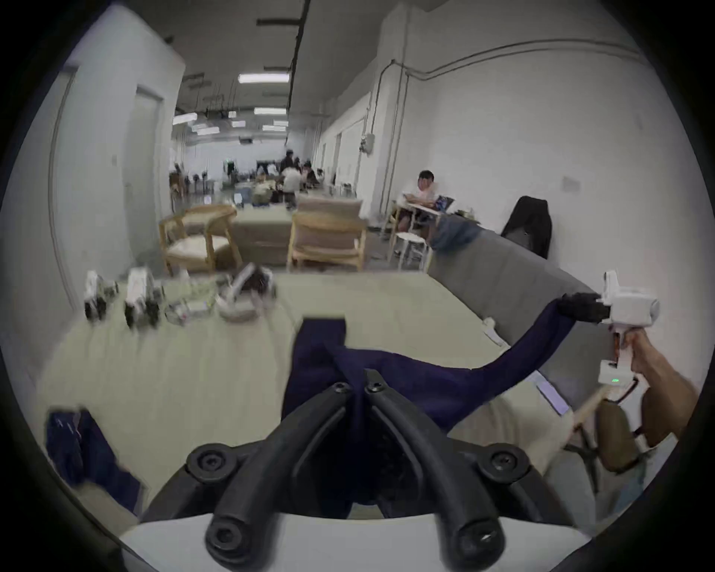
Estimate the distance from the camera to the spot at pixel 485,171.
1.97 m or so.
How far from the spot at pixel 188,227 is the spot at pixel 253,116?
Looks like 6.26 m.
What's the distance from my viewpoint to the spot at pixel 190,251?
Looks like 1.14 m.
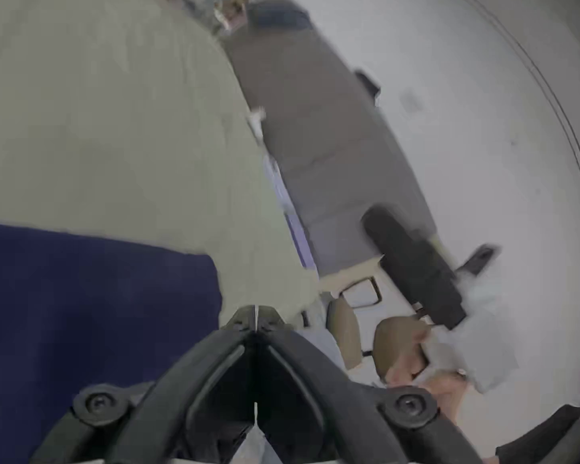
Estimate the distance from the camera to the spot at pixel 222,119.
0.50 m or so.
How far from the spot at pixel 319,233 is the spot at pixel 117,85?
Looks like 0.62 m.
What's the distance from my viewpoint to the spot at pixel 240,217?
Looks like 0.42 m.
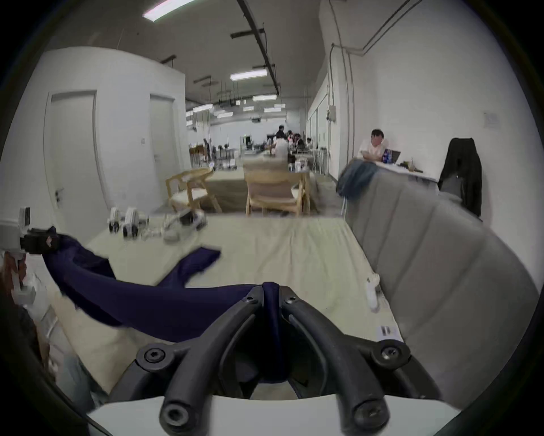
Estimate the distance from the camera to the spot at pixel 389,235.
0.45 m or so.
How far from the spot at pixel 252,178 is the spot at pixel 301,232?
Looks like 0.66 m.
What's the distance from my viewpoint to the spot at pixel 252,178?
Looks like 1.27 m.
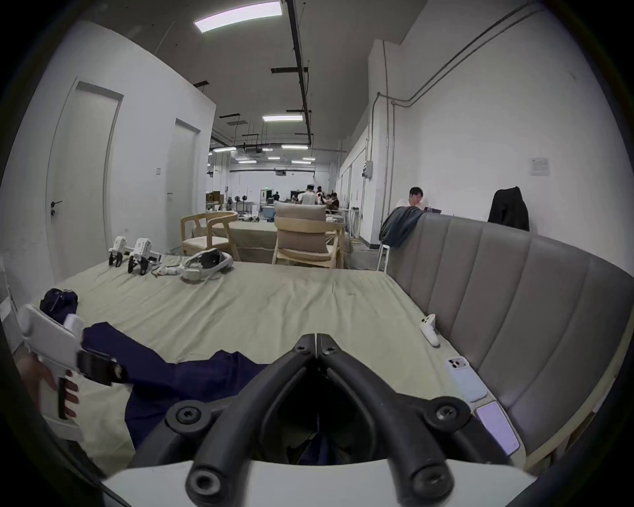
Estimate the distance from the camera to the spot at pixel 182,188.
2.69 m or so.
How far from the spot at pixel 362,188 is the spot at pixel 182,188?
Looks like 3.97 m.
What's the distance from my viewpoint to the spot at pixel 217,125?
Looks like 7.22 m.
